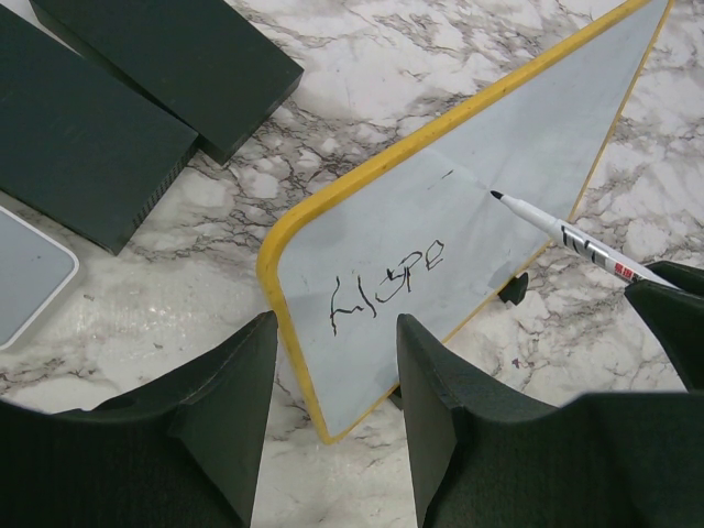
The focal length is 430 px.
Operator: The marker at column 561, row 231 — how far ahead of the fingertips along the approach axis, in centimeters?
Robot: It's 6.6 centimeters.
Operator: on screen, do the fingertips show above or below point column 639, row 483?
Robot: The fingertips appear above point column 639, row 483 in the photo.
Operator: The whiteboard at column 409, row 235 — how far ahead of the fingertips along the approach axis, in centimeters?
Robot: It's 5.6 centimeters.
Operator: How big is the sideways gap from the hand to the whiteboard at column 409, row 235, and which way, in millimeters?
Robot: It's 31 millimeters right.
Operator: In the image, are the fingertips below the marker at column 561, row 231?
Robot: Yes.
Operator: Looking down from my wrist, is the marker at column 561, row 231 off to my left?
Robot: No
